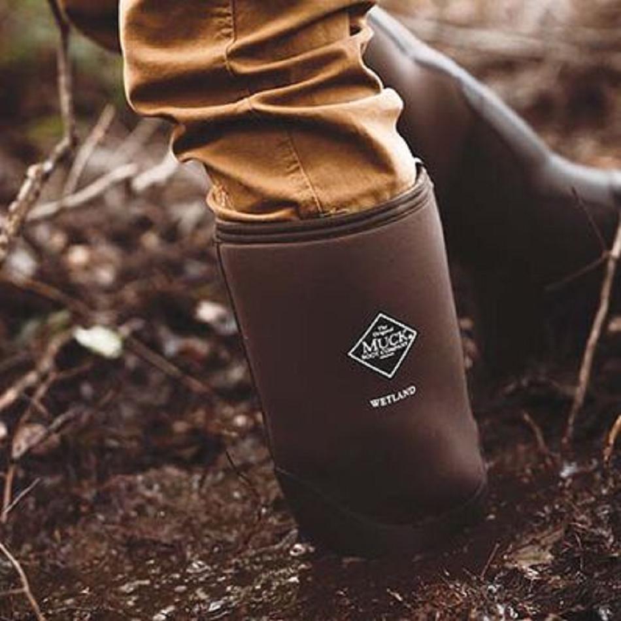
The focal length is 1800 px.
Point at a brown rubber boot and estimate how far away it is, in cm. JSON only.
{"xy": [360, 372], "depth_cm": 149.7}
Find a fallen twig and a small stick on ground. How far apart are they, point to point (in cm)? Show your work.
Fallen twig: pixel (84, 193), depth ≈ 211.5 cm
Small stick on ground: pixel (89, 149), depth ≈ 207.2 cm
Gap in the image plane ≈ 5.0 cm
Depth gap = 211.5 − 207.2 = 4.3 cm
Total distance = √(gap in the image plane² + depth gap²) = √(5.0² + 4.3²) = 6.6 cm
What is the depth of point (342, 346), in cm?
148.9
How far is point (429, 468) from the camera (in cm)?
154.3
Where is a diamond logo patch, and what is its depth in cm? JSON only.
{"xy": [384, 345], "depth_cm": 149.5}
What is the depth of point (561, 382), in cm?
184.5
